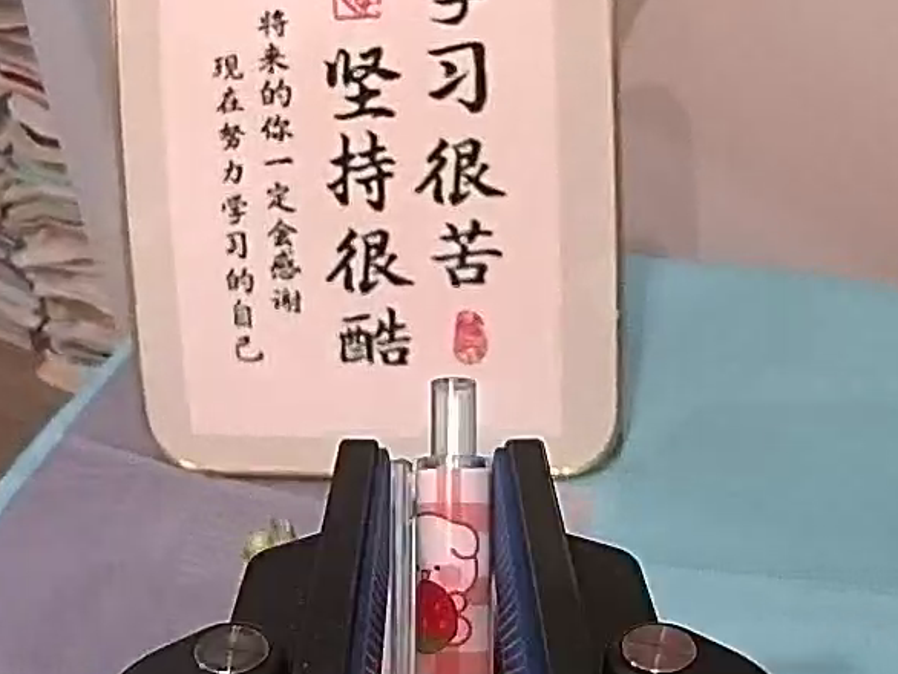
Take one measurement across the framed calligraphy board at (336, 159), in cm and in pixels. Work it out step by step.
Real size: about 18.7 cm
Edges: (124, 165), (614, 153)
Size in the image = sqrt((614 - 124)^2 + (165 - 153)^2) = 490 px
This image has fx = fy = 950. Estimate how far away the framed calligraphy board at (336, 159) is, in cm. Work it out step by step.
Distance = focal length * real size / size in the image = 950 * 18.7 / 490 = 36.3 cm
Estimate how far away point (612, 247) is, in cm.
34.1
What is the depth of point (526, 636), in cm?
7.6
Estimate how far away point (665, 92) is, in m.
0.62
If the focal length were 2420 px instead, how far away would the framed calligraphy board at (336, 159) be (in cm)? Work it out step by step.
Distance = focal length * real size / size in the image = 2420 * 18.7 / 490 = 92.4 cm
